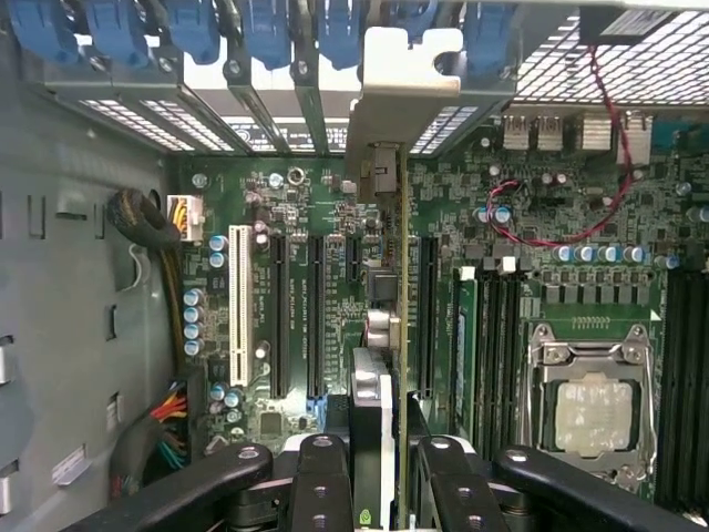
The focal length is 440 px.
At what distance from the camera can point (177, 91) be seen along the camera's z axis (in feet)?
0.444

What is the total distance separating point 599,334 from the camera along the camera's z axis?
0.249 metres

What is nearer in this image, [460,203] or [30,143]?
[30,143]

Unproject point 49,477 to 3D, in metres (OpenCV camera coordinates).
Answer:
(-0.103, 0.070, 0.146)

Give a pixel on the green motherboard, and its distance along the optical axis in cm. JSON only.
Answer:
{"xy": [255, 188], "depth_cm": 24.1}

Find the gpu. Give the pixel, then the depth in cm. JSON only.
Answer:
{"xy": [371, 388], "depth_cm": 12.5}

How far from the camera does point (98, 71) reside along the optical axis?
0.129 metres

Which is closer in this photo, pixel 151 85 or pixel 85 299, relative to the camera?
pixel 151 85

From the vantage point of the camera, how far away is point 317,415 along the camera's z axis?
0.247 meters

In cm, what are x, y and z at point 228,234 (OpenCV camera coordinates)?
(-6.9, -2.1, 24.3)

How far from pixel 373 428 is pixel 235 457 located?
0.039 metres

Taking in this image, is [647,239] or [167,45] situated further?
[647,239]

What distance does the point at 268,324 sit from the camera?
0.803 feet

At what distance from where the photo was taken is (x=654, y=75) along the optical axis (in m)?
0.169

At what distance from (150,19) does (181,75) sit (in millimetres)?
16

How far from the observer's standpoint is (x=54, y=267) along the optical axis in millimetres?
149

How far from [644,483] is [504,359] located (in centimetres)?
11.4

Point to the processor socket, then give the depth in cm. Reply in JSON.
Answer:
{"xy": [587, 411], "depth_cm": 24.5}

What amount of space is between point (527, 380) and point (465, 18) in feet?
0.636

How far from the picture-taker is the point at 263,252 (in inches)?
9.54
